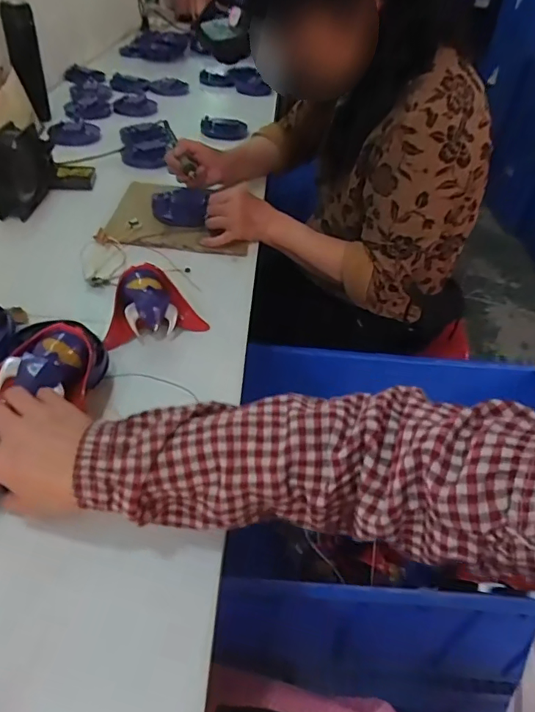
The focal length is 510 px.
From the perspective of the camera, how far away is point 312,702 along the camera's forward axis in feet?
1.697

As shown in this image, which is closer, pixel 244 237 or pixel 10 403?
pixel 10 403

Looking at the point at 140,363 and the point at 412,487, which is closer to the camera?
the point at 412,487

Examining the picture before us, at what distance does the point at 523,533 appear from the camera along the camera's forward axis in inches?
10.78

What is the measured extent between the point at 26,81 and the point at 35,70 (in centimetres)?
3.1

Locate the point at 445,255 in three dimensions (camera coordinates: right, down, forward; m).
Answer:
(0.292, -0.165, 0.835)

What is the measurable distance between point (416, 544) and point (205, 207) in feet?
2.039

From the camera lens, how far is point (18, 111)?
0.953 metres

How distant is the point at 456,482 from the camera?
293 millimetres

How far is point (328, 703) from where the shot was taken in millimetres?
518

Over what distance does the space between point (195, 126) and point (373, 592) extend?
119.8 cm

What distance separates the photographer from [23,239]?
78.8 centimetres

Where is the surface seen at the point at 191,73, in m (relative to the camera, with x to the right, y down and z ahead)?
(-0.221, -0.823, 1.458)

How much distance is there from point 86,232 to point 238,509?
2.163 feet

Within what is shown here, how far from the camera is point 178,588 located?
0.409 m

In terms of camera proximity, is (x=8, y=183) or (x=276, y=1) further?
(x=8, y=183)

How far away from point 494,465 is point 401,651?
52.7 centimetres

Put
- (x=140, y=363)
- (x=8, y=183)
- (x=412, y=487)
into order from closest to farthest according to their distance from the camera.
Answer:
(x=412, y=487) < (x=140, y=363) < (x=8, y=183)

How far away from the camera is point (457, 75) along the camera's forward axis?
653 millimetres

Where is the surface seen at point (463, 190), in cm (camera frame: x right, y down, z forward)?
(27.2, -23.1, 70.8)

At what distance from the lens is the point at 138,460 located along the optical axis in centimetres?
35.2

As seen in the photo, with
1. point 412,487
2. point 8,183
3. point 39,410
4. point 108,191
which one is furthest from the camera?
point 108,191

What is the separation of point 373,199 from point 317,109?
10.38 inches
